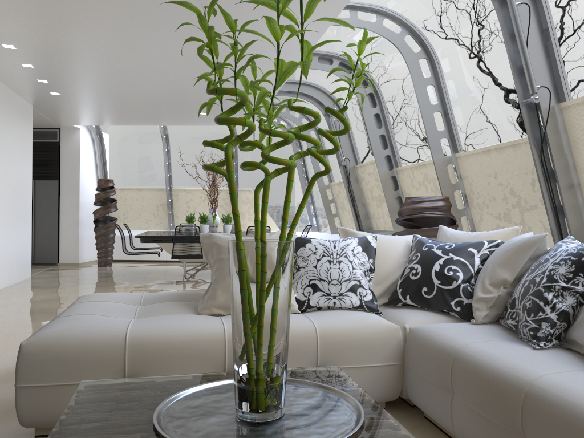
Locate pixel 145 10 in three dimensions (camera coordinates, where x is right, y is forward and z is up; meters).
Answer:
(-1.33, 4.61, 1.90)

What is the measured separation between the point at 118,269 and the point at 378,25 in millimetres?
7037

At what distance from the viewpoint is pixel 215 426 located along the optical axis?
1.41 meters

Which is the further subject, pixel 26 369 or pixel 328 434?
pixel 26 369

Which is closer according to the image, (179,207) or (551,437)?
(551,437)

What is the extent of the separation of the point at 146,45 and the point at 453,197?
12.3ft

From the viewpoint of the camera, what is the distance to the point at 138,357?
91.8 inches

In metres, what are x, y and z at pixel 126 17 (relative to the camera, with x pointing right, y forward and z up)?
(-1.56, 4.77, 1.90)

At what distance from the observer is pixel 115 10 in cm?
462

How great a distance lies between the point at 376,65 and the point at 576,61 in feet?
10.2

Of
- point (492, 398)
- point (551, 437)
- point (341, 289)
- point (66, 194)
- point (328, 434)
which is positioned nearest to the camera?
point (328, 434)

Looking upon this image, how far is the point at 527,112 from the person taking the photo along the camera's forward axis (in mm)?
3991

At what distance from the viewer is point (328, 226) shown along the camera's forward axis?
1103 centimetres

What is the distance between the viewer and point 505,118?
184 inches

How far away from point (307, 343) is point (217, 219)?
6.69m

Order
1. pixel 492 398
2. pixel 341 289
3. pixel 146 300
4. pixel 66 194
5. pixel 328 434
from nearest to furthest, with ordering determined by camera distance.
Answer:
pixel 328 434 < pixel 492 398 < pixel 341 289 < pixel 146 300 < pixel 66 194

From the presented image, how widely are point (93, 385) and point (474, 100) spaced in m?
4.48

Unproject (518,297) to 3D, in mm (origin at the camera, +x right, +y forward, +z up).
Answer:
(1032, 2301, -357)

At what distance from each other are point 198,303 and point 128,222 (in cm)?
954

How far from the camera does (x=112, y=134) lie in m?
11.5

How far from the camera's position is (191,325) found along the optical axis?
249 cm

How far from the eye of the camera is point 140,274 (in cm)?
909
